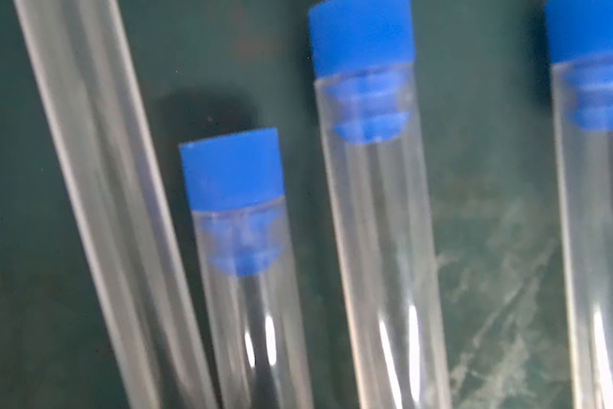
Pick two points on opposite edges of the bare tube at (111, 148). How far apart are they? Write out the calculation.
Physical span ≈ 1.5 cm
Edge pixels: (60, 163), (151, 138)
Span in the image = √((151 - 60)² + (163 - 138)²) = 94 px
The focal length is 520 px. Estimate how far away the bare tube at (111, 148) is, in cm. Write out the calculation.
Distance from the camera = focal length × physical span / span in the image = 520 × 1.5 / 94 = 8.3 cm
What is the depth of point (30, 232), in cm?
8.6
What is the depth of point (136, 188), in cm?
8.5
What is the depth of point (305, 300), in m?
0.088
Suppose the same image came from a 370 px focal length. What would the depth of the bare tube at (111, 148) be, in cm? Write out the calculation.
Distance from the camera = focal length × physical span / span in the image = 370 × 1.5 / 94 = 5.9 cm
